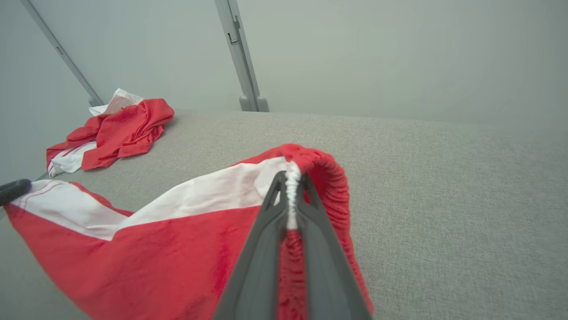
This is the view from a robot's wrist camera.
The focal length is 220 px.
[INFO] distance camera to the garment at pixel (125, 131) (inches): 16.7
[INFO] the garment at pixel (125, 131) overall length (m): 0.266
